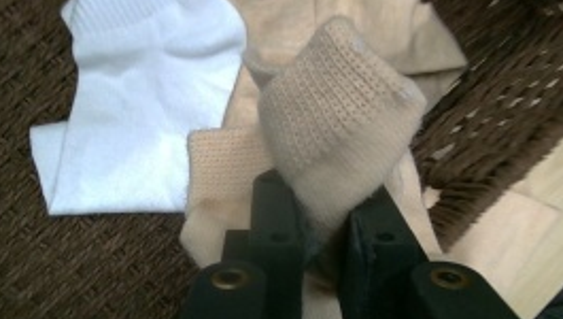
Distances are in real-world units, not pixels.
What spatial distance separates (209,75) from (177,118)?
0.091ft

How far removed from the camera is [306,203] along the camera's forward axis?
0.099 m

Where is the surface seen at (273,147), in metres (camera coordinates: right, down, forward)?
(-0.002, -0.003, 0.104)

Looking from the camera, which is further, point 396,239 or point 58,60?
point 58,60

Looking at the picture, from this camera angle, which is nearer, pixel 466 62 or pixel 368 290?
pixel 368 290

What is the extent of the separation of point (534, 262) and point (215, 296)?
0.319 meters

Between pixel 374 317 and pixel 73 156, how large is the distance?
0.643ft

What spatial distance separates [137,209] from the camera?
24.1 centimetres

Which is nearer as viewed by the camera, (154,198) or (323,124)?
(323,124)

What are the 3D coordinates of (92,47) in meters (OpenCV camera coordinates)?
(-0.094, -0.055, 0.228)

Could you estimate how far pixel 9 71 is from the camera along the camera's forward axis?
0.770 ft

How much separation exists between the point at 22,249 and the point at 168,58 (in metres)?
0.127

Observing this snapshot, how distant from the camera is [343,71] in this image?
0.312 ft

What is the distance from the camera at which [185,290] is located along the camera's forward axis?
0.256 m

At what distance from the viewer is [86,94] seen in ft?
0.770

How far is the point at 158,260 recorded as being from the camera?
0.253m

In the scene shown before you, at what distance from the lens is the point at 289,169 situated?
100mm

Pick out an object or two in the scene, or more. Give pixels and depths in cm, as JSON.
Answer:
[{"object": "white sock", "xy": [143, 81], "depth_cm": 23.9}, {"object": "beige sock", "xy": [336, 122], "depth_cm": 9.5}]
